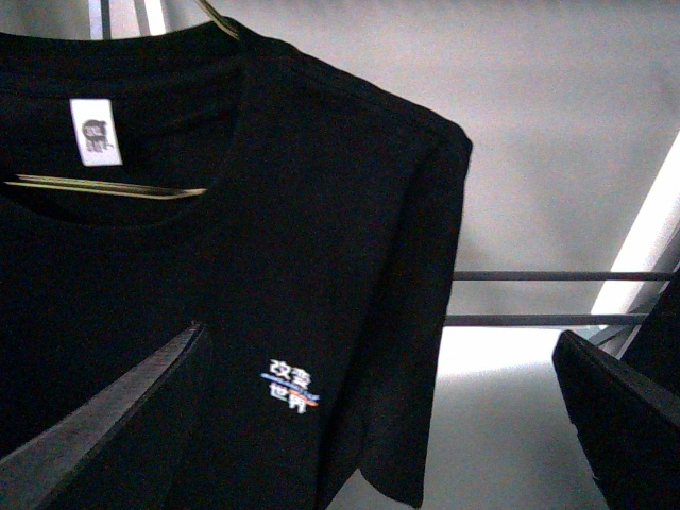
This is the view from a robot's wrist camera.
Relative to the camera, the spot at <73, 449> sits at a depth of 0.062 m.
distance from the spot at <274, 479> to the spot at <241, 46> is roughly 0.313 m
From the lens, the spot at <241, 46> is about 0.230 m away.
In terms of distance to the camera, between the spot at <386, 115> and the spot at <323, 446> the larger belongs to the spot at <323, 446>.
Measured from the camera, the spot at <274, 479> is 0.339 m away.
